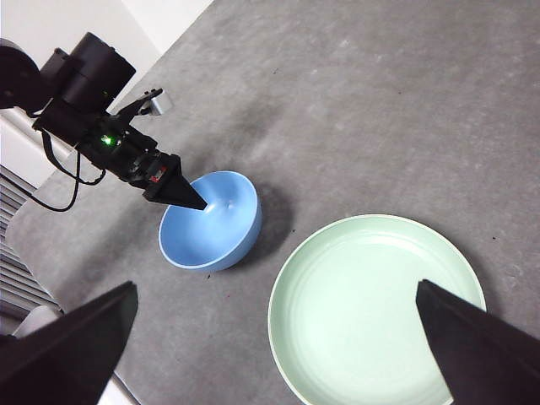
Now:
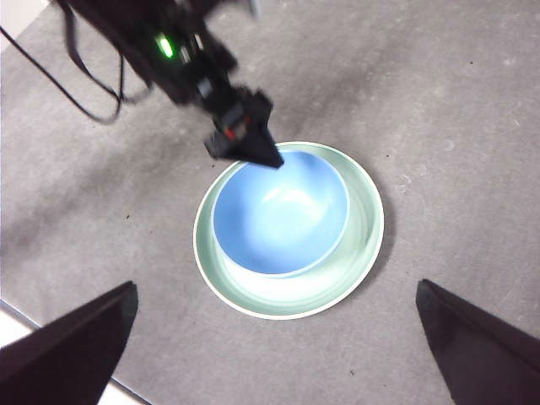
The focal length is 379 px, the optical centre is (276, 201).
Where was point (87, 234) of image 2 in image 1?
[170, 291]
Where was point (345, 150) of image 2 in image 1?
[441, 226]
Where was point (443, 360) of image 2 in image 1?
on the gripper
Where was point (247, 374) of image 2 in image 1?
out of view
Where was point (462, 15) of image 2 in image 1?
out of view
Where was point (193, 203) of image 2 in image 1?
[271, 270]
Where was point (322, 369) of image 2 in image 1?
out of view
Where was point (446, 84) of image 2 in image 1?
out of view
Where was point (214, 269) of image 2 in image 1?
[287, 351]
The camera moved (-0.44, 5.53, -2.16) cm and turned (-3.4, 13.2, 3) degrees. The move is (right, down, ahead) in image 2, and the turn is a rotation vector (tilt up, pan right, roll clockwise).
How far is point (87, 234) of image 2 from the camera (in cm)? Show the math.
Match in image 1: (170, 291)
Lens distortion: small
Corrected for the turn = (170, 291) rotated by (3.4, -13.2, -3) degrees = (75, 283)
Parallax in y = 283 - 234 = 49 px
Pixels from centre = 283 - 201 = 82 px
Depth = (focal length * move down - pixels from centre * move ahead) / parallax = (379 * 5.53 - 82 * (-2.16)) / 49 = (2095.87 - (-177.12)) / 49 = 2272.99 / 49 = 46.4 cm
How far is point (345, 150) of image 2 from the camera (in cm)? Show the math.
Match in image 1: (441, 226)
Lens distortion: small
Corrected for the turn = (441, 226) rotated by (3.4, -13.2, -3) degrees = (345, 197)
Parallax in y = 197 - 150 = 47 px
Pixels from centre = 197 - 201 = -4 px
Depth = (focal length * move down - pixels from centre * move ahead) / parallax = (379 * 5.53 - (-4) * (-2.16)) / 47 = (2095.87 - 8.64) / 47 = 2087.23 / 47 = 44.4 cm
